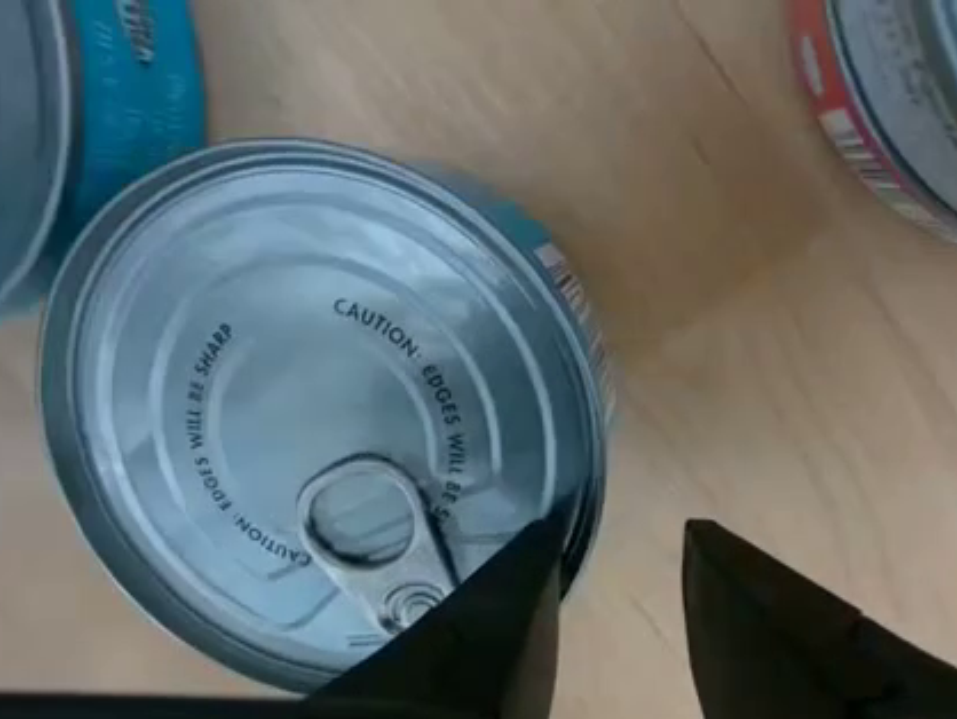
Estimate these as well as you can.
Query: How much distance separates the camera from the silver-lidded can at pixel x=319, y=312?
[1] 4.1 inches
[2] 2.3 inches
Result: [1]
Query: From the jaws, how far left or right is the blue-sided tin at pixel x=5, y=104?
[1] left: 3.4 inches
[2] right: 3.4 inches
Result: [1]
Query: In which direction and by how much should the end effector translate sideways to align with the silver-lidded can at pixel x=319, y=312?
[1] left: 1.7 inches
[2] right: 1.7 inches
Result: [1]
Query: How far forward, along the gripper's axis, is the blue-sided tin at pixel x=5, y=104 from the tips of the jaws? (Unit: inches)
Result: 0.5 inches
